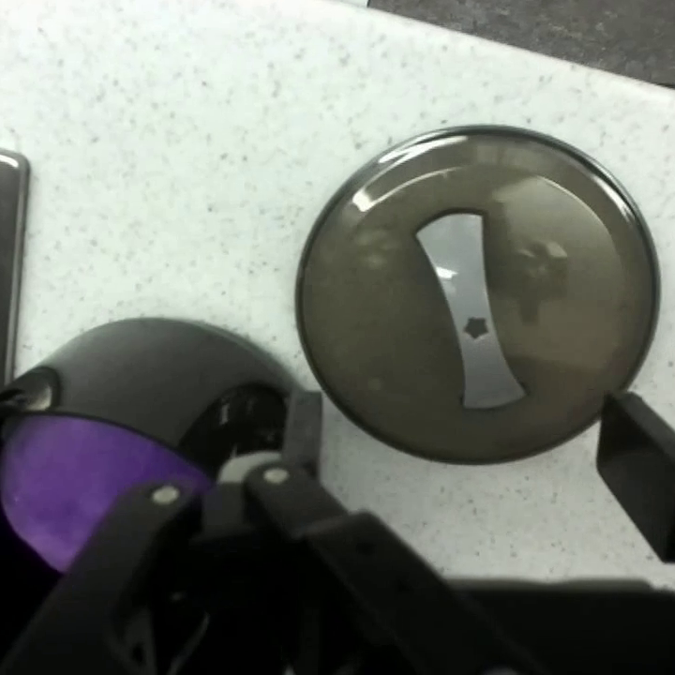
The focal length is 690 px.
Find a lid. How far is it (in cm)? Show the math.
Position in the image: (479, 282)
Edges: (297, 295), (657, 295)
Size in pixels = 657 - 297 = 360 px
Real size: about 11.1 cm
Distance from the camera = focal length * real size / size in pixels = 690 * 11.1 / 360 = 21.3 cm
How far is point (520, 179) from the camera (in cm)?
20.0
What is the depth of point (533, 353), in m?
0.218
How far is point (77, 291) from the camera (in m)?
0.237
